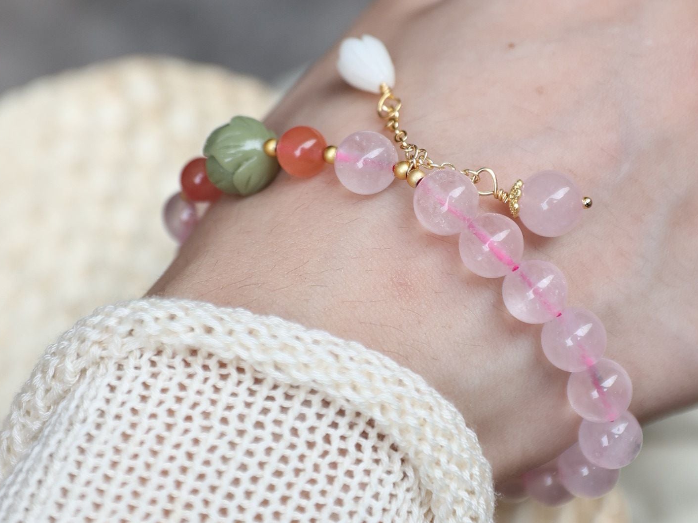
Question: So how far away from us is the beaded bracelet in this picture? Answer in a sentence.
Answer: Its depth is about 11.0 inches.

Question: How long is the beaded bracelet, as best you can tell? Tell me briefly.
Answer: About 2.6 inches.

